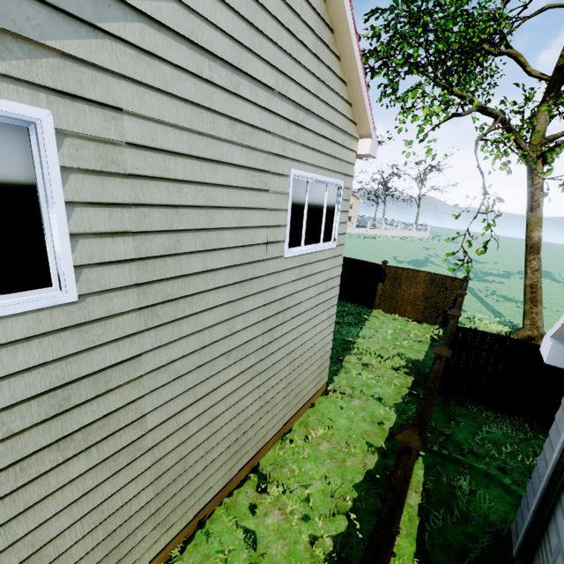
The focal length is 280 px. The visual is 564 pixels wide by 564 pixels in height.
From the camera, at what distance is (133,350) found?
2.85m

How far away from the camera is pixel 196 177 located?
301cm

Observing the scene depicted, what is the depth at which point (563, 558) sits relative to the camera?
9.85ft

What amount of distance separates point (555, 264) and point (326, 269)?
43.6 meters

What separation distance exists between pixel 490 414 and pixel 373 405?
3.02 m

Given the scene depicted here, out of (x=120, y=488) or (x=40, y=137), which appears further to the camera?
(x=120, y=488)

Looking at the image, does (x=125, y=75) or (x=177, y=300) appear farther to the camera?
(x=177, y=300)

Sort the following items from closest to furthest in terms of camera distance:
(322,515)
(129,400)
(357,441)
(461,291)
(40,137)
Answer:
(40,137) → (129,400) → (322,515) → (357,441) → (461,291)

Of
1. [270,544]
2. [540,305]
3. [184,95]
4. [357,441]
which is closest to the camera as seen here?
[184,95]

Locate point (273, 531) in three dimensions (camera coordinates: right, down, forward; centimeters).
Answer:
(-13, 391, 441)

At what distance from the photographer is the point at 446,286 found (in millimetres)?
12367

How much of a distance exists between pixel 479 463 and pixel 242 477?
490 cm

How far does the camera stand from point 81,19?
2.00m

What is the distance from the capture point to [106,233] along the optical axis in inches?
95.6

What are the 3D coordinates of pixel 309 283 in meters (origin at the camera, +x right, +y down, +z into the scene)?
(0.56, 0.03, 5.66)

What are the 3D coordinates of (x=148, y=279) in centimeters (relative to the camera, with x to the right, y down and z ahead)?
(-133, -2, 282)

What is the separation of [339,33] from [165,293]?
482 centimetres

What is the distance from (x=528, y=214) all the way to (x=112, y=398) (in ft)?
47.7

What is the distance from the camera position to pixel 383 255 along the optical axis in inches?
1300

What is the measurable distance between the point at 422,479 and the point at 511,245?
65.8 metres

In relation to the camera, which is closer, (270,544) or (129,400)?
(129,400)

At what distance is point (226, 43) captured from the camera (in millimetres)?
2973

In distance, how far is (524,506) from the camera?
399 cm
